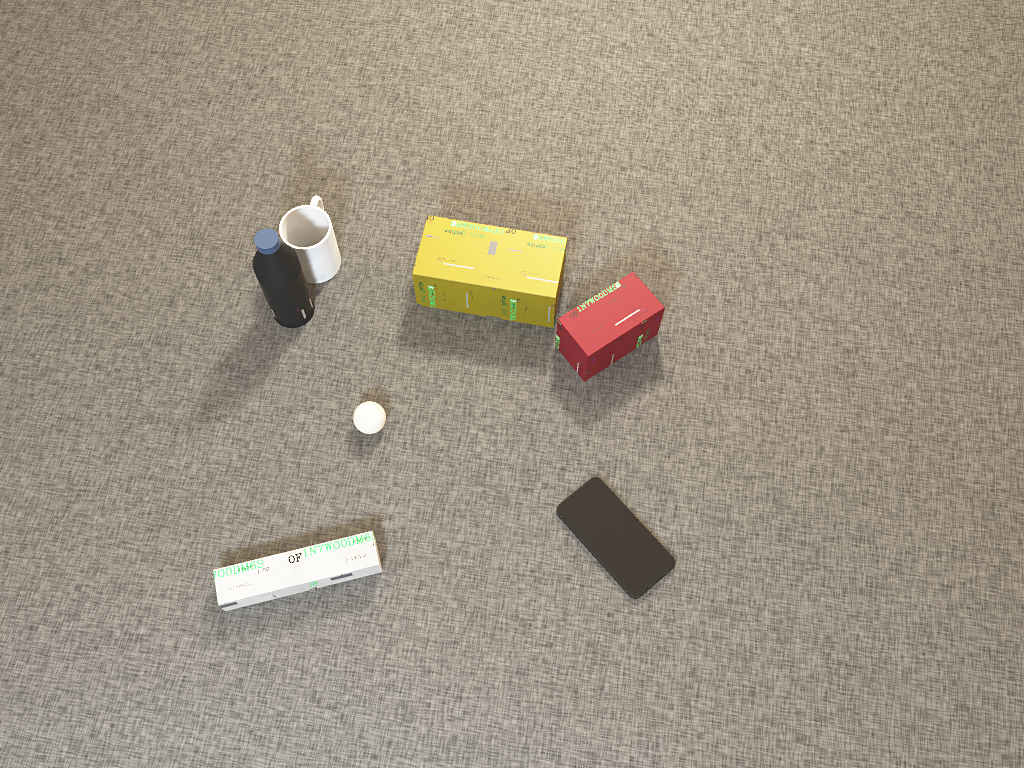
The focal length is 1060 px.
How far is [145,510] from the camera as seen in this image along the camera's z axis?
1362 millimetres

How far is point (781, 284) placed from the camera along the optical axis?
4.934 feet

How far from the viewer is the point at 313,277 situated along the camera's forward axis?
148.7cm

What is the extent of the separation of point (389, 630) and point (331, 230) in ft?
1.76

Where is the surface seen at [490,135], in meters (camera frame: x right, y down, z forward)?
(-0.033, -0.379, 1.611)

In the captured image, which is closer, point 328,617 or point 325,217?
point 328,617

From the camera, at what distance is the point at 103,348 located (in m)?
1.46

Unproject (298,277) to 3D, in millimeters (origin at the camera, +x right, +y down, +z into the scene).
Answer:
(-279, -139, 1381)

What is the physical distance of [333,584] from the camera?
1323mm

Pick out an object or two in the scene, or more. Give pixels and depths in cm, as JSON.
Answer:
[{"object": "box", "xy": [608, 326], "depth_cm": 138.6}, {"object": "phone", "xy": [615, 537], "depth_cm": 134.1}]

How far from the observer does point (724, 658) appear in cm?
128.6

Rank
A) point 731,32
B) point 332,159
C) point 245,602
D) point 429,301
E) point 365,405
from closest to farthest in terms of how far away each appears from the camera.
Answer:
point 245,602
point 365,405
point 429,301
point 332,159
point 731,32

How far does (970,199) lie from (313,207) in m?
0.96

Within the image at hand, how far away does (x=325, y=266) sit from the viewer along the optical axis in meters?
1.47

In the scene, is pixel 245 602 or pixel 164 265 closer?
pixel 245 602

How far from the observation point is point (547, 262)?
55.80 inches

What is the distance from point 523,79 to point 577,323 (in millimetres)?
485

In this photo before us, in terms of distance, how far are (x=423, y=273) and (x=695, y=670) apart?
614 mm
